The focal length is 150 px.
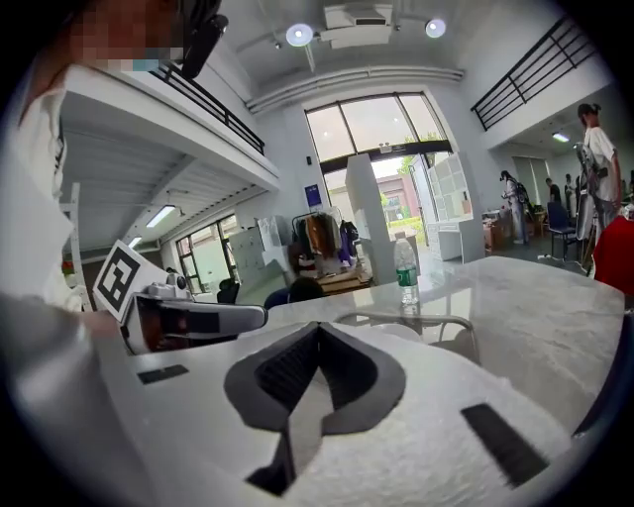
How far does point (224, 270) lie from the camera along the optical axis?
4090mm

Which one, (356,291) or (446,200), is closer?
(356,291)

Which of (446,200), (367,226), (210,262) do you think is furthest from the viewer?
(210,262)

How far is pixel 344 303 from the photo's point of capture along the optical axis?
56.4 cm

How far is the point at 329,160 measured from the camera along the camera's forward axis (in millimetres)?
3240

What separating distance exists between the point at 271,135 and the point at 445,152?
14.751ft

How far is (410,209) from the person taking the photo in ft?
11.710

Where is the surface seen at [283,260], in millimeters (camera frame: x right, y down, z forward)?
(-710, 265, 2873)

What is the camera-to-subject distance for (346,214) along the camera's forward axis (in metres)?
3.422

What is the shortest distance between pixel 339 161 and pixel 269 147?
177.8 cm

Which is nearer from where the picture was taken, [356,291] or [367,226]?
[356,291]

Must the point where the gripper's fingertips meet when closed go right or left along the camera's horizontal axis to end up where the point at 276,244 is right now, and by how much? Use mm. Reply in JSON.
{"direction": "left", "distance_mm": 870}

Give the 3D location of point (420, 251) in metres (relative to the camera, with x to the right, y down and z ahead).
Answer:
(2.664, 0.096, 3.528)

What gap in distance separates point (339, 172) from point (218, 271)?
178.41 inches

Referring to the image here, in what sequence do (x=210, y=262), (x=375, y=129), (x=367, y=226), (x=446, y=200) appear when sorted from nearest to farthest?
(x=367, y=226) < (x=446, y=200) < (x=375, y=129) < (x=210, y=262)

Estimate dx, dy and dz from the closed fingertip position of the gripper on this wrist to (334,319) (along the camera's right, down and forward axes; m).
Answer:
(0.055, 0.187, 0.362)

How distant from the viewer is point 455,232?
6.453 feet

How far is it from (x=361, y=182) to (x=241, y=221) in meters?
3.109

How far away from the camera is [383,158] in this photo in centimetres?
308.5

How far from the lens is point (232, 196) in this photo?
11.292 feet

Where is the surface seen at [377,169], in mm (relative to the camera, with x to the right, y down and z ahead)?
(1476, -1982, 3424)

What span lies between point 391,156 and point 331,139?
4.998ft

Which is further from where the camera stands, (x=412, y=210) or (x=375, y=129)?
(x=412, y=210)

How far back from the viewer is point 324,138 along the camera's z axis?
3.205 m

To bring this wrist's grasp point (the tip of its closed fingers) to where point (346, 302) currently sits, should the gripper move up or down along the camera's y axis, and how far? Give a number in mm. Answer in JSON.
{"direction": "down", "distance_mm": 166}

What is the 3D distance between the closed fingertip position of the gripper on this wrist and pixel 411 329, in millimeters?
345

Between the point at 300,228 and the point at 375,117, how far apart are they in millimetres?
3469
